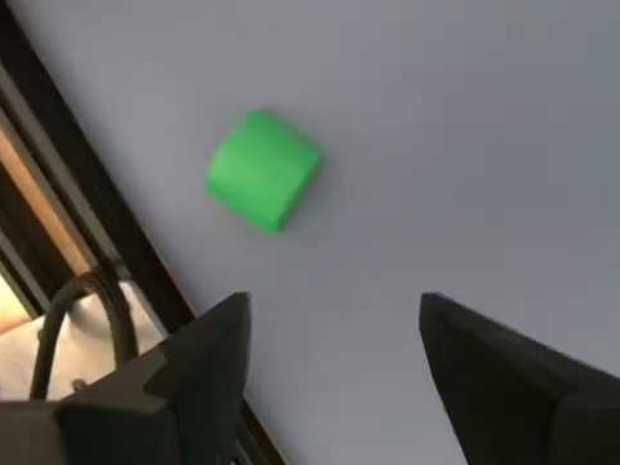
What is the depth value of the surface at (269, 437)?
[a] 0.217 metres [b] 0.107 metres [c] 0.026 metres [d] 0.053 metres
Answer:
a
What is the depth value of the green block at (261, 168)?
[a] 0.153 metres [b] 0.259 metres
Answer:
a
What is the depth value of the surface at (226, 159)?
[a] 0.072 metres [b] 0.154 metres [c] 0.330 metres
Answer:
b
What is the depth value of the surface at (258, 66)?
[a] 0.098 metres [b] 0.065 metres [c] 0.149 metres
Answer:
c
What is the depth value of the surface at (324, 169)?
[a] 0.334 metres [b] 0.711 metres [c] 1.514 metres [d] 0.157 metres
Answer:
d
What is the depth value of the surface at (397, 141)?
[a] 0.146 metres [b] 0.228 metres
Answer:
a
